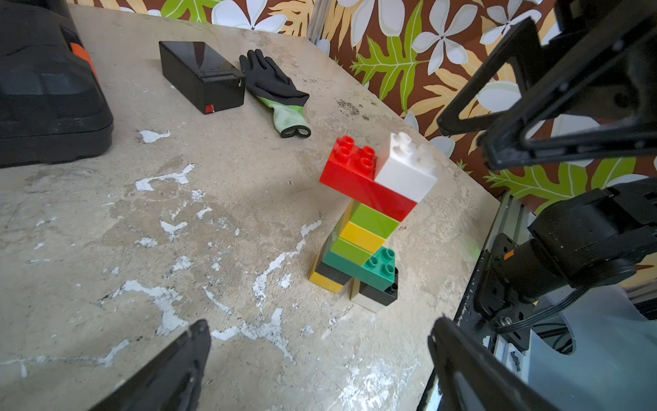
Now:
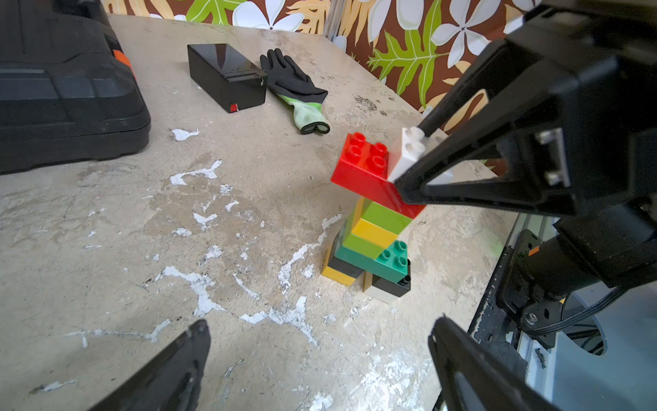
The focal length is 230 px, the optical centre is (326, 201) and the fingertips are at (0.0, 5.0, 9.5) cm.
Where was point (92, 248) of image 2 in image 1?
[39, 262]
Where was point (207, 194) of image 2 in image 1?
[177, 200]
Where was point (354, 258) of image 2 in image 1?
[342, 264]
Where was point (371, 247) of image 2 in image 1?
[358, 253]
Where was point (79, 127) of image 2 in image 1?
[25, 126]
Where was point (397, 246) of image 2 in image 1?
[385, 254]
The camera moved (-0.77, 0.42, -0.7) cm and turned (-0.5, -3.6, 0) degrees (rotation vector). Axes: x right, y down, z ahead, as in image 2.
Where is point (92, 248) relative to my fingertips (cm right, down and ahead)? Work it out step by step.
Match in image 1: (39, 262)
Lens distortion: small
With the camera's turn undone = (39, 262) rotated by (0.5, 3.6, 0) degrees = (74, 256)
Shift in x = 74 - 92 = -18 px
Pixels from centre = 74 - 326 = -252 px
Depth = (focal length × move right - pixels from centre × move ahead) / shift = (230 × (-0.77) - (-252) × (-0.7)) / (-18) = (-177.1 - 176.4) / (-18) = -353.5 / (-18) = 19.6 cm
Right of the camera ≈ -19.9 cm
Down from the camera ≈ 3.7 cm
From the fingertips = (right, down, depth) - fingertips = (-19.9, 3.7, 19.6) - (0.0, 5.0, 9.5) = (-19.9, -1.3, 10.1) cm
Between the fingers? no
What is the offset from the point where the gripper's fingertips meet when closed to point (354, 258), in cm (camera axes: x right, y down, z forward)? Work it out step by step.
Match in image 1: (342, 264)
Lens distortion: small
With the camera's turn undone = (342, 264) rotated by (0.5, 3.6, 0) degrees = (357, 262)
Shift in y = 262 - 258 = 4 px, too small to triangulate
Depth ≈ 20.6 cm
Right of the camera ≈ 2.6 cm
Down from the camera ≈ 4.7 cm
From the fingertips = (right, down, depth) - fingertips = (2.6, 4.7, 20.6) - (0.0, 5.0, 9.5) = (2.6, -0.3, 11.1) cm
Between the fingers? no
